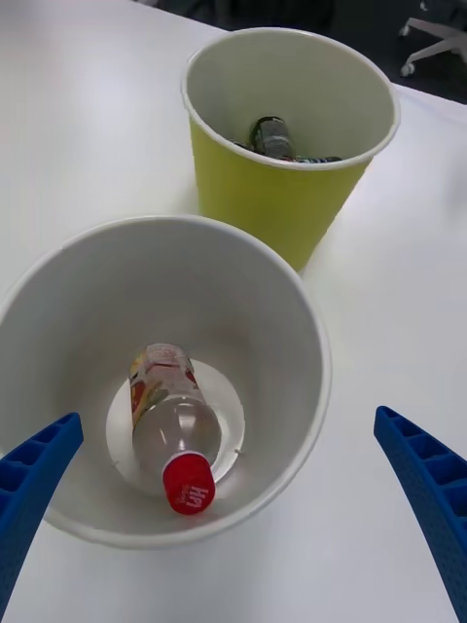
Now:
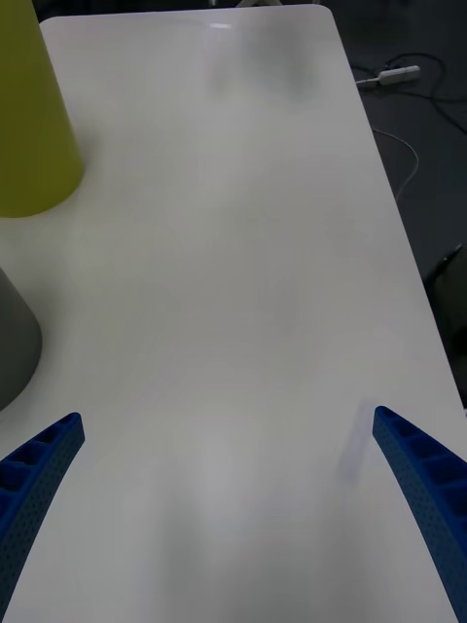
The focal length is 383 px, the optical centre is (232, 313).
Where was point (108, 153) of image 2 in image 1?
[335, 243]
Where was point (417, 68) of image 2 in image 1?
out of view
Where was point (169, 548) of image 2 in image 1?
out of view
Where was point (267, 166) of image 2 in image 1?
out of view
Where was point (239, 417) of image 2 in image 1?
[419, 607]
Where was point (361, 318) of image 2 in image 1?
out of view
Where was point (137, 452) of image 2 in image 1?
[316, 600]
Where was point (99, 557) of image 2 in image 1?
out of view
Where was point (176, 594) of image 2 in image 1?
out of view
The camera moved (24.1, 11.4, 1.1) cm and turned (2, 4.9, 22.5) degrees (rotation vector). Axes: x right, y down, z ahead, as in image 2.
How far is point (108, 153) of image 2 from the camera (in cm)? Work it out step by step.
Same point in image 1: (335, 243)
Lens distortion: small
With the camera's turn undone = (335, 243) rotated by (-2, -4.9, -22.5) degrees = (270, 230)
Shift in x = 270 − 108 = 162 px
Pixels from centre = 270 − 232 = 38 px
Depth = (focal length × move right − pixels from centre × move ahead) ÷ shift = (383 × 24.1 − 38 × 1.1) ÷ 162 = (9230.3 − 41.8) ÷ 162 = 9188.5 ÷ 162 = 56.7 cm
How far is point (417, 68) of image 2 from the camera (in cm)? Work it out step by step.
Same point in image 1: out of view, so can't triangulate
Estimated depth ≈ 197.8 cm
